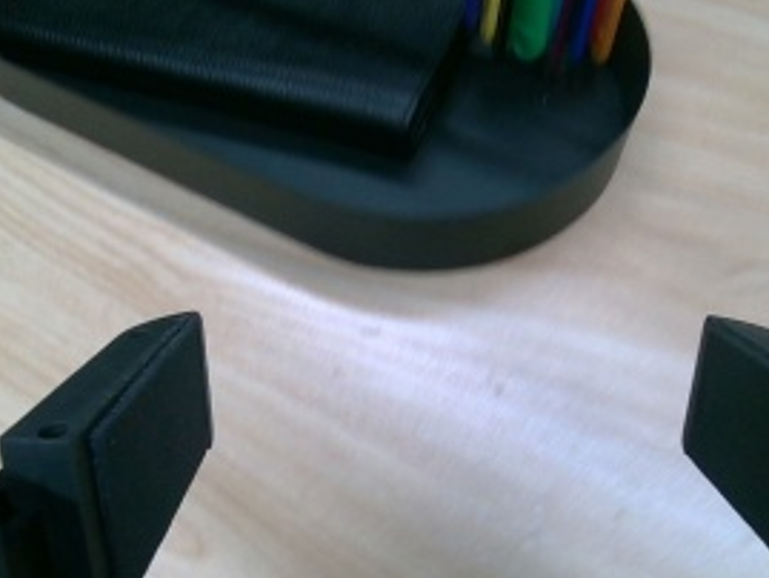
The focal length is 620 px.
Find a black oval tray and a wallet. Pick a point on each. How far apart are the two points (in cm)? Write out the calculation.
Black oval tray: pixel (510, 170), depth ≈ 21.8 cm
Wallet: pixel (315, 58), depth ≈ 22.1 cm
Gap in the image plane ≈ 8.0 cm
Depth gap = 22.1 - 21.8 = 0.3 cm
Straight-line distance = sqrt(gap in the image plane^2 + depth gap^2) = sqrt(8.0^2 + 0.3^2) = 8.0 cm
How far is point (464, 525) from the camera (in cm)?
16.3
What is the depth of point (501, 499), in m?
0.166
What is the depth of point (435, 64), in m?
0.217
